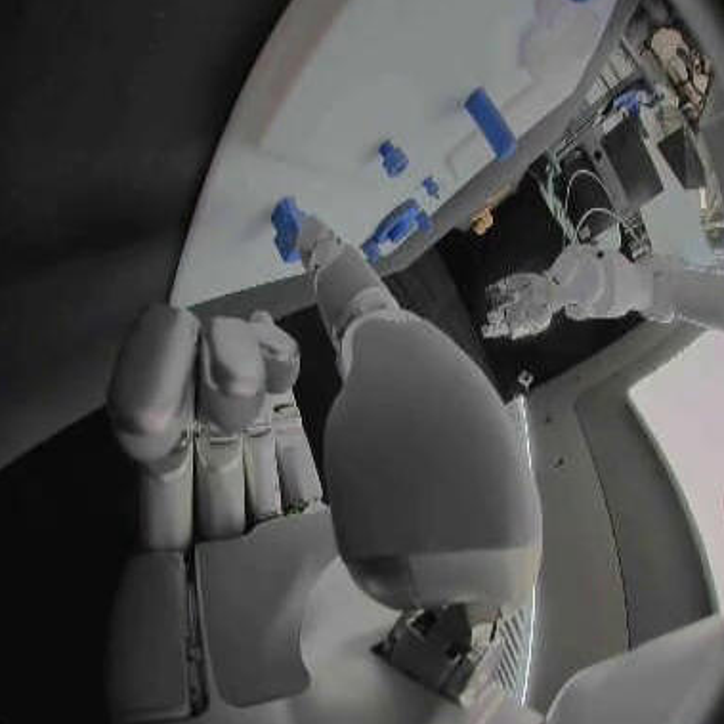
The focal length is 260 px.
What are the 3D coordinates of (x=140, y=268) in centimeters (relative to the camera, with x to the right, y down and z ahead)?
(-11.1, -3.9, 9.5)

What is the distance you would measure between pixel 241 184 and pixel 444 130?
0.481 ft

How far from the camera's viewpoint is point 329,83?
6.9 cm

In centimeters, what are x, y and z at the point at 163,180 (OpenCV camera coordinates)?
(-7.7, -5.9, 7.2)

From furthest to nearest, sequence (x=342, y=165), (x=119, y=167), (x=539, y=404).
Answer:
(x=539, y=404), (x=342, y=165), (x=119, y=167)

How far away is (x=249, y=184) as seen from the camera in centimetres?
10.4

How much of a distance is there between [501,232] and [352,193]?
3080 millimetres

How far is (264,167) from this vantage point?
0.329ft

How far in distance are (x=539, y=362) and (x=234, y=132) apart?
3.520 m

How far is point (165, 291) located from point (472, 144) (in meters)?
0.282

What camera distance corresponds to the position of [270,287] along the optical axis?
0.238m

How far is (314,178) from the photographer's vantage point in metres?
0.132

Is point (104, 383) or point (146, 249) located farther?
point (104, 383)

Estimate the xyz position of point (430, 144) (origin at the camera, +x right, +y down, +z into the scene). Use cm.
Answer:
(5.5, -12.9, 16.5)

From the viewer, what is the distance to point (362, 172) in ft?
0.455

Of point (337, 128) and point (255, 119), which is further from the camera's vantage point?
point (337, 128)

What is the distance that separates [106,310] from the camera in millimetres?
93

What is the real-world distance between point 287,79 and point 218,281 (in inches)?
4.93

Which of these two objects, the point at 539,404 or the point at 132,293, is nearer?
the point at 132,293

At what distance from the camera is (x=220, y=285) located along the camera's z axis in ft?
0.526

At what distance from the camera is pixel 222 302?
19.0 cm

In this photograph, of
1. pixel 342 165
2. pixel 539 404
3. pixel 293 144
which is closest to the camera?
pixel 293 144

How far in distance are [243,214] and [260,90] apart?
6.5cm
